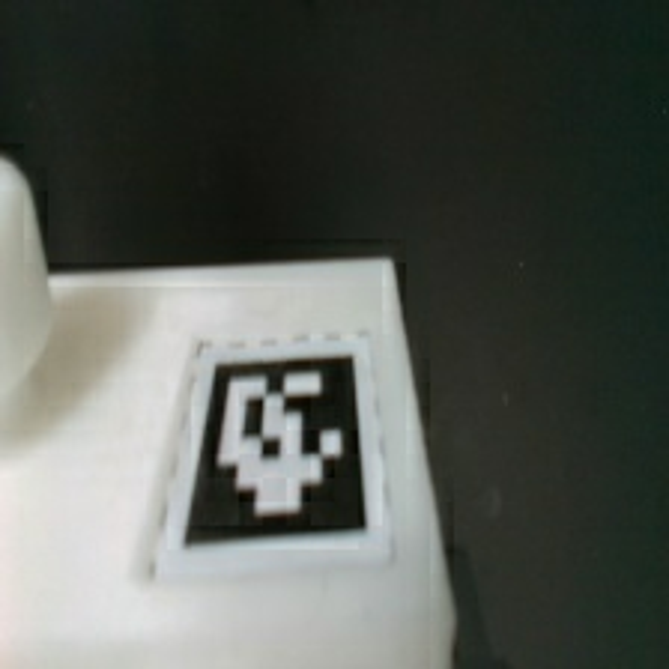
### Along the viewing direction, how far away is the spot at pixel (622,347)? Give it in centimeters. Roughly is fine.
roughly 16 centimeters

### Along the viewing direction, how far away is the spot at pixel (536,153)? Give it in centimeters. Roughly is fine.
roughly 14 centimeters

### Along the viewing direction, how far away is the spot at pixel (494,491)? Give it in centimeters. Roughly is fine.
roughly 17 centimeters

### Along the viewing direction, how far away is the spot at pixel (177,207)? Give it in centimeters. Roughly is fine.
roughly 14 centimeters

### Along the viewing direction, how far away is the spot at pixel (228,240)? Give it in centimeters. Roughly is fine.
roughly 14 centimeters

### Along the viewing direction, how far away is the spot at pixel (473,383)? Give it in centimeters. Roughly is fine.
roughly 16 centimeters

